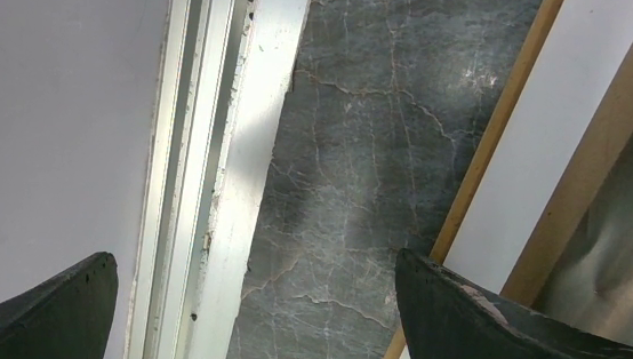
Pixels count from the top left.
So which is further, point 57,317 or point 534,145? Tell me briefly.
Point 534,145 is further away.
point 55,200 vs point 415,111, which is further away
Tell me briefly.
Looks like point 55,200.
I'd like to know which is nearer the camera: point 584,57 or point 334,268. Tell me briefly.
That would be point 584,57.
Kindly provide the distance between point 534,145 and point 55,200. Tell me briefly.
I'd say 0.177 m.
